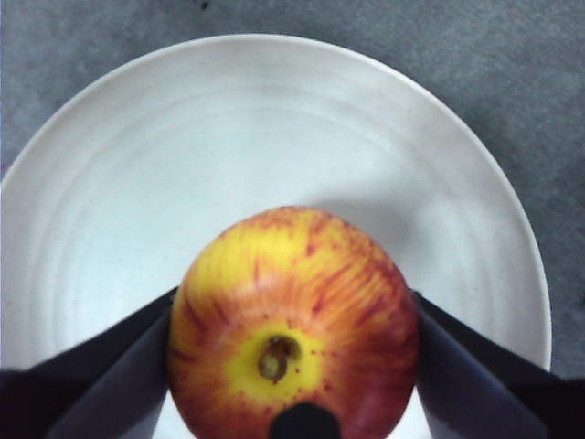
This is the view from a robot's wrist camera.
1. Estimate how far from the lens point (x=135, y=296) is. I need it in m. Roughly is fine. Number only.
0.16
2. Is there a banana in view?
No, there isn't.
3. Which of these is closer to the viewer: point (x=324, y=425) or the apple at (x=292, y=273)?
point (x=324, y=425)
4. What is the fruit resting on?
A white plate.
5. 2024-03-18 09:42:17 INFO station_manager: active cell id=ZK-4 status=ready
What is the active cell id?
The active cell id is ZK-4.
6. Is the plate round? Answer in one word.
Yes
